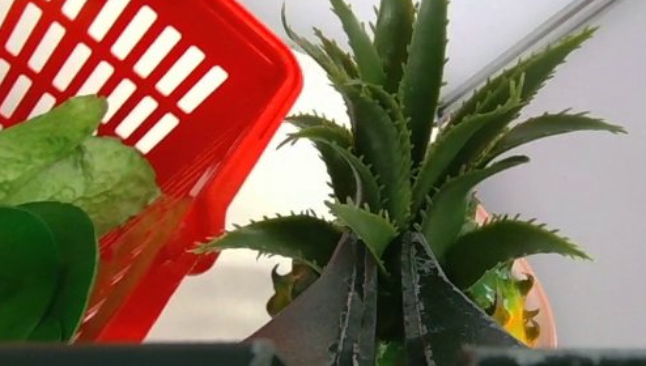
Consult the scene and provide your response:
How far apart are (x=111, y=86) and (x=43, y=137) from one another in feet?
0.183

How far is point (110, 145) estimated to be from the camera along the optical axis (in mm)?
330

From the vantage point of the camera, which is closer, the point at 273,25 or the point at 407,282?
the point at 407,282

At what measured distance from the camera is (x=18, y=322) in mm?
228

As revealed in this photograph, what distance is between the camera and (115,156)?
0.328 m

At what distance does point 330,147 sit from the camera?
5.30 inches

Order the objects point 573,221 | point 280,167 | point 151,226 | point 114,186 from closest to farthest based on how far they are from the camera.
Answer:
point 151,226, point 114,186, point 280,167, point 573,221

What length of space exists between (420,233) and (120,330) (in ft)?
0.404

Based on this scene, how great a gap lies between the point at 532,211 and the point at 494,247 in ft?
2.342

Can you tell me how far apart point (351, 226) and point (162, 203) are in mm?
207

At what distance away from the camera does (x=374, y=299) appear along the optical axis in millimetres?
97

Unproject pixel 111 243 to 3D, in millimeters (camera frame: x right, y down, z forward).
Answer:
(-116, 34, 335)

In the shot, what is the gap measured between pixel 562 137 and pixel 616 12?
191 mm

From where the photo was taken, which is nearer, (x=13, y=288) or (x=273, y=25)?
(x=13, y=288)

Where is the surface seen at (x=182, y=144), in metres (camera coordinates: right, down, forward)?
(-0.085, -0.024, 0.363)

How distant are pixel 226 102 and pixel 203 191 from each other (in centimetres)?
10.3

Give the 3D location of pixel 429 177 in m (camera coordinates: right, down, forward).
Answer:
(0.025, -0.001, 0.130)

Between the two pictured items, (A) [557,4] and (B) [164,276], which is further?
(A) [557,4]

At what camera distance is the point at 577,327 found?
2.341 ft

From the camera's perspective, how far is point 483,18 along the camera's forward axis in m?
0.776

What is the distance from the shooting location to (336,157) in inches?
5.30

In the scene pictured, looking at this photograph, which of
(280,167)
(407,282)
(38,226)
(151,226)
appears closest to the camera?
(407,282)

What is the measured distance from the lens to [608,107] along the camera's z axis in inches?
28.82
